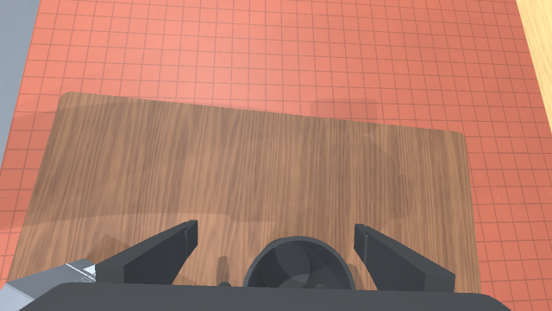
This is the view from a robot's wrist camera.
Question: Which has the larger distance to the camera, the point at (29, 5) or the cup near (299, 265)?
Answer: It's the point at (29, 5).

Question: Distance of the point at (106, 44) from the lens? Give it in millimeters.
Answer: 258 mm.

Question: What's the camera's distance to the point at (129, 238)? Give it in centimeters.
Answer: Its depth is about 21.8 cm.

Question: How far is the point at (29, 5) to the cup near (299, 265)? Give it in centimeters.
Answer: approx 155.1 cm

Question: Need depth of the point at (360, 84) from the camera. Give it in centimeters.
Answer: 27.5 cm, roughly.

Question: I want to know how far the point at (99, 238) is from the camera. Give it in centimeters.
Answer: Close to 21.6 cm.

